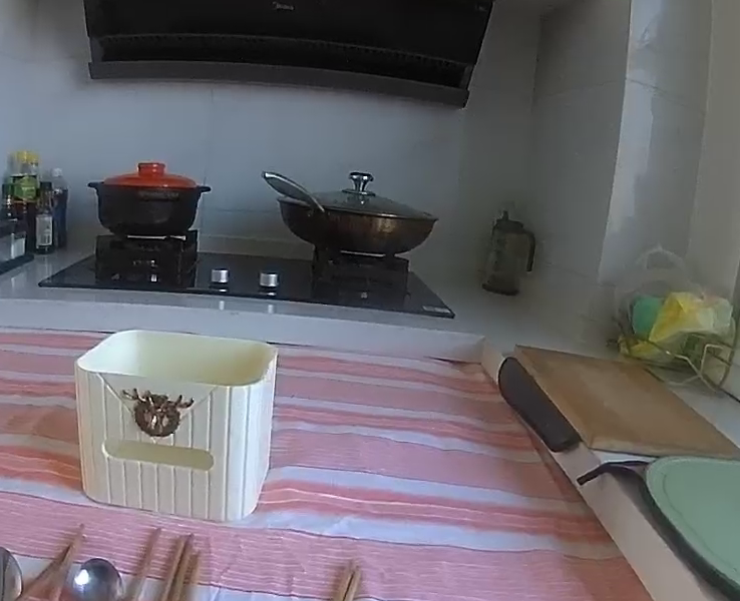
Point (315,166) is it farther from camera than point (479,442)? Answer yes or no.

yes

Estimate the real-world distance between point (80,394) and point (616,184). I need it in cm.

~96.9 cm

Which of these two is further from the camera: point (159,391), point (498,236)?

point (498,236)

